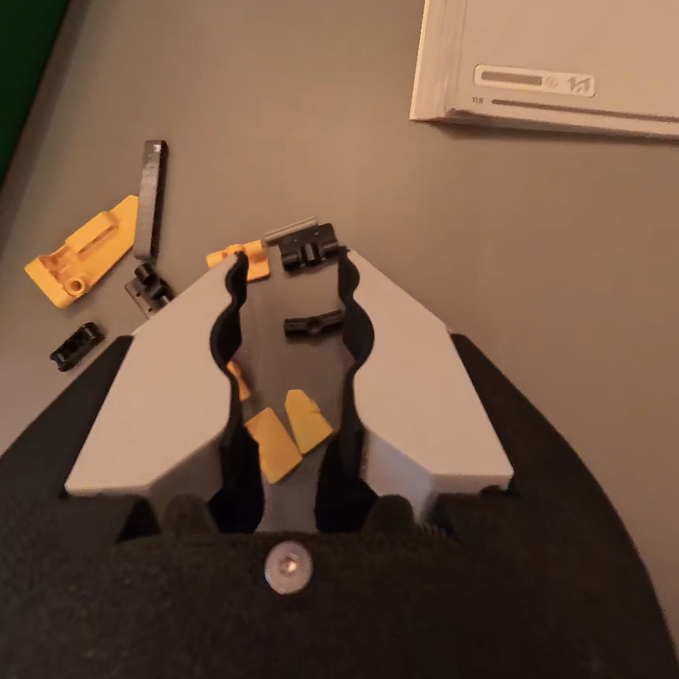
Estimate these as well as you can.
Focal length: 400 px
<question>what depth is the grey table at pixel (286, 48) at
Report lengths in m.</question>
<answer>I'd estimate 0.167 m.</answer>
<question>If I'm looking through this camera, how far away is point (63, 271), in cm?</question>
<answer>About 16.1 cm from the camera.</answer>
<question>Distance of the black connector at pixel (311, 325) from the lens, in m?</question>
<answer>The camera is 0.160 m from the black connector at pixel (311, 325).</answer>
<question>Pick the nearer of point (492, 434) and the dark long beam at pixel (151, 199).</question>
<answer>The closer one is point (492, 434).</answer>
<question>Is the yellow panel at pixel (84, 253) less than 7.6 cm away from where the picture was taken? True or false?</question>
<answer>false</answer>
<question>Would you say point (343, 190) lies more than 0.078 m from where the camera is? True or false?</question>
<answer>true</answer>
